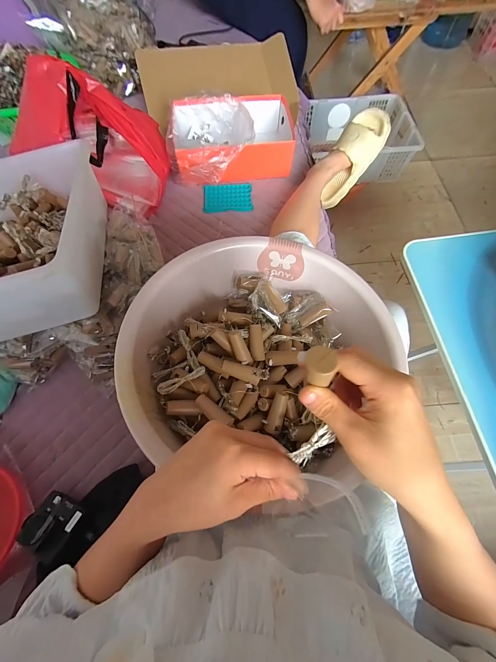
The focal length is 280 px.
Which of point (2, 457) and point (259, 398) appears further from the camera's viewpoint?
point (2, 457)

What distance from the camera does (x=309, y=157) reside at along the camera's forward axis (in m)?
0.824

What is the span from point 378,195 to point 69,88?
47.82 inches

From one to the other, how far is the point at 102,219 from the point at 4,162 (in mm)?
199

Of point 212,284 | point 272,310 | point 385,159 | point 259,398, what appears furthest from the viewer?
point 385,159

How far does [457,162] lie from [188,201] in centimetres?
146.3

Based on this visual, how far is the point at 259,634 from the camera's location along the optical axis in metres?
0.183

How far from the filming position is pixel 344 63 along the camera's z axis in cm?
181.5

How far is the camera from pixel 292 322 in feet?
1.450

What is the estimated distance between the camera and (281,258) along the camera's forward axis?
0.422 m

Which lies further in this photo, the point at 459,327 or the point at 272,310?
the point at 459,327

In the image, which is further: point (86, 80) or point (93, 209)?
point (86, 80)

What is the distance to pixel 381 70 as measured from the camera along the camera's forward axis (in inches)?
44.83

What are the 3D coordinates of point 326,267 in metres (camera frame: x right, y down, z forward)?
(0.113, -0.091, 0.409)

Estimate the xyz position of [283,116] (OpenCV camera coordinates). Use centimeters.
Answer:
(9.6, -57.6, 76.5)

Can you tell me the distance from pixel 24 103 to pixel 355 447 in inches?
33.76

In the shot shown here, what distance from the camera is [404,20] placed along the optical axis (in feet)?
3.146

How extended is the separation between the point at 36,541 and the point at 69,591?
218 mm

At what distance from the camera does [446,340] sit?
20.31 inches

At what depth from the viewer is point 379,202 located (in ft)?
4.224

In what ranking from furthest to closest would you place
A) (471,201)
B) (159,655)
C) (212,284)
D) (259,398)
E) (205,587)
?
(471,201) > (212,284) > (259,398) > (205,587) > (159,655)

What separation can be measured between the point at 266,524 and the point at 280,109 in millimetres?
929

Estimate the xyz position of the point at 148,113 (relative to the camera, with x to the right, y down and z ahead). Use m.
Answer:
(-0.273, -0.600, 0.783)
